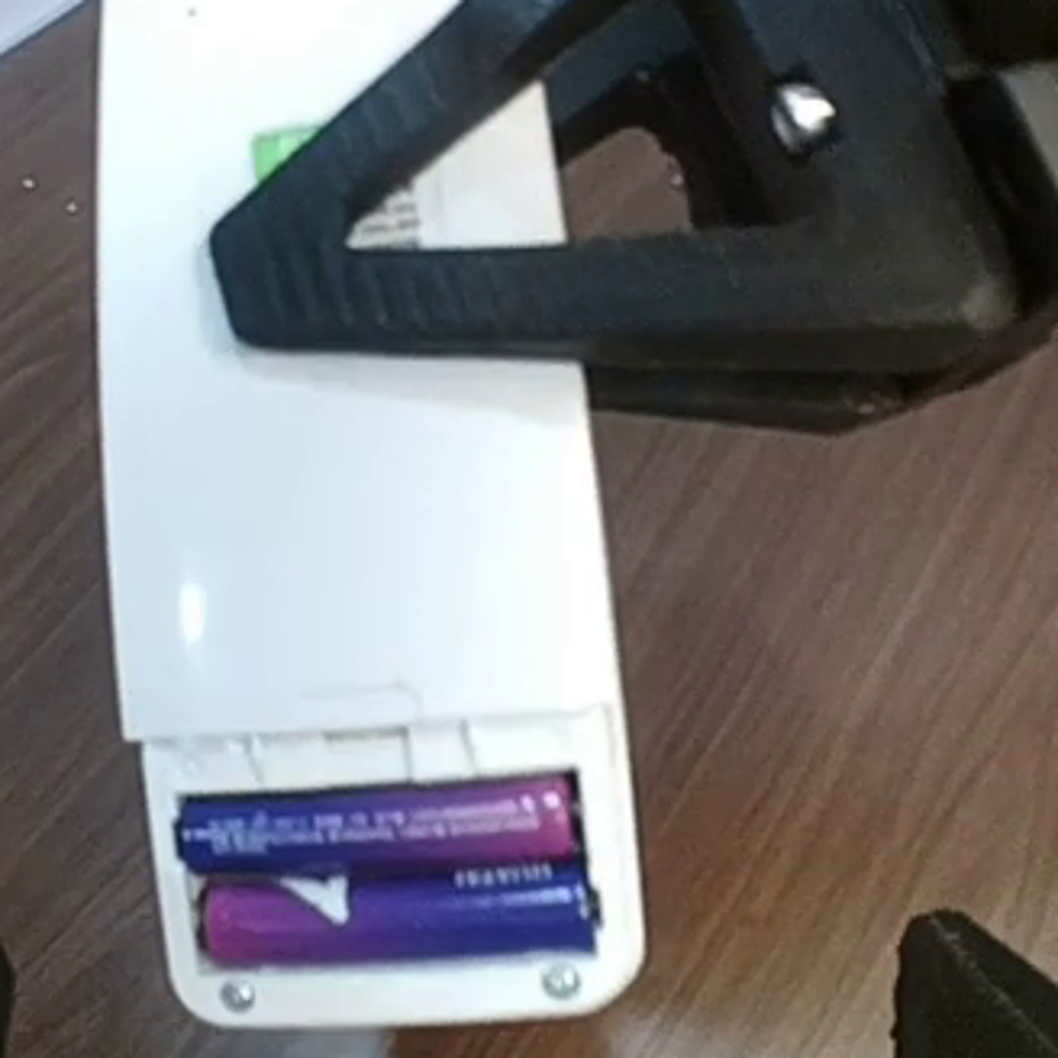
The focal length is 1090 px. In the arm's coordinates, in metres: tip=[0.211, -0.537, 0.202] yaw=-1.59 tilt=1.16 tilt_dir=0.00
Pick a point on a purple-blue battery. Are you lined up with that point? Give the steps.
Purple-blue battery: pixel (514, 908)
Spot straight below the gripper: (455, 1013)
Gap right in the image ≈ 0.006 m
Gap up in the image ≈ 0.010 m
Image right, in the arm's axes = (cos(yaw), sin(yaw)) = (cos(-1.59), sin(-1.59)) = (-0.019, -1.000)
Image up, in the arm's axes = (-sin(yaw), cos(yaw)) = (1.000, -0.019)
Move = gap right × image right + gap up × image up = 0.006 × (-0.019, -1.000) + 0.010 × (1.000, -0.019) = (0.010, -0.006) m
Target = tip + move = (0.211, -0.537) + (0.010, -0.006) = (0.221, -0.543) m
Distance to move = √(0.010² + (-0.006)²) = 0.012 m
Lined up (within 0.02 m)? 0.012 < 0.02, so yes
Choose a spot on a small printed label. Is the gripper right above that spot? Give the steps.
Small printed label: pixel (391, 227)
Spot straight below the gripper: (455, 1013)
Gap right in the image ≈ -0.004 m
Gap up in the image ≈ 0.070 m
Image right, in the arm's axes = (cos(yaw), sin(yaw)) = (cos(-1.59), sin(-1.59)) = (-0.019, -1.000)
Image up, in the arm's axes = (-sin(yaw), cos(yaw)) = (1.000, -0.019)
Move = gap right × image right + gap up × image up = -0.004 × (-0.019, -1.000) + 0.070 × (1.000, -0.019) = (0.070, 0.003) m
Target = tip + move = (0.211, -0.537) + (0.070, 0.003) = (0.281, -0.534) m
Distance to move = √(0.070² + 0.003²) = 0.070 m
Lined up (within 0.02 m)? 0.070 ≥ 0.02, so no
